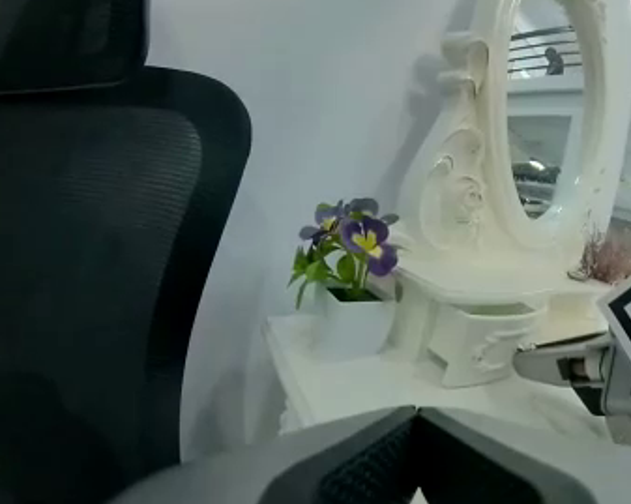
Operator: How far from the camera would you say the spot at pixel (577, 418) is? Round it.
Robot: The distance between the camera and the spot at pixel (577, 418) comes out to 17 cm.
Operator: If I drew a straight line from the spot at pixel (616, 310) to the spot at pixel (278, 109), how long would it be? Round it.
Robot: The segment joining the spot at pixel (616, 310) and the spot at pixel (278, 109) has a length of 40 cm.
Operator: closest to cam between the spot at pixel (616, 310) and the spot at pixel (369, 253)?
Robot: Of the spot at pixel (616, 310) and the spot at pixel (369, 253), the lower depth value goes to the spot at pixel (616, 310).
